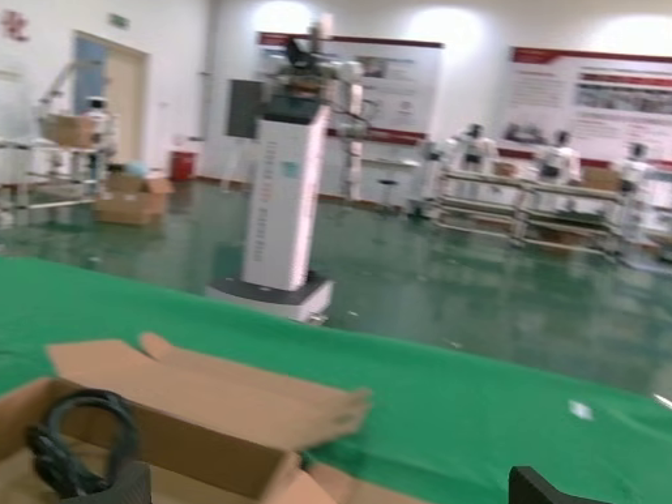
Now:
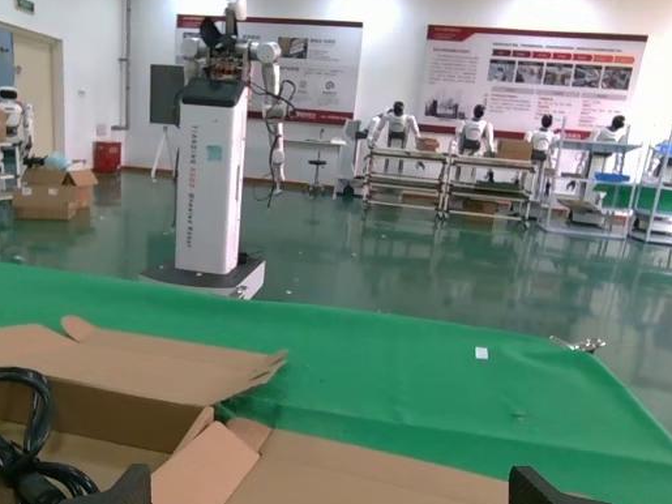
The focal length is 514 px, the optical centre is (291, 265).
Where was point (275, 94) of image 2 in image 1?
[354, 114]
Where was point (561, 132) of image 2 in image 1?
[654, 163]
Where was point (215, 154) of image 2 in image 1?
[291, 171]
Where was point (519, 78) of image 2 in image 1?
[610, 105]
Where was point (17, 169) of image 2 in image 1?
[100, 174]
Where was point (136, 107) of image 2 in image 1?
[213, 120]
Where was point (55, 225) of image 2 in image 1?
[130, 229]
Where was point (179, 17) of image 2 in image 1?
[261, 35]
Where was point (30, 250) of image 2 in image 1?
[105, 251]
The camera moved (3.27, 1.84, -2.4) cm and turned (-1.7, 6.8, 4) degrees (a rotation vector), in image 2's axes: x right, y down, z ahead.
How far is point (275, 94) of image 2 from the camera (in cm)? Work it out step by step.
Same point in image 1: (354, 114)
Lens distortion: small
Without the rotation = (354, 114) rotated by (1.7, -6.8, -4) degrees = (282, 96)
Shift in x = 282 - 275 = 7 px, too small to triangulate
Estimated depth ≈ 261.8 cm
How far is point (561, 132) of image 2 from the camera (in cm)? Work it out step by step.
Same point in image 1: (654, 163)
Lens distortion: small
Without the rotation = (654, 163) rotated by (1.7, -6.8, -4) degrees = (564, 133)
Shift in x = 564 - 561 = 3 px, too small to triangulate
Estimated depth ≈ 606.2 cm
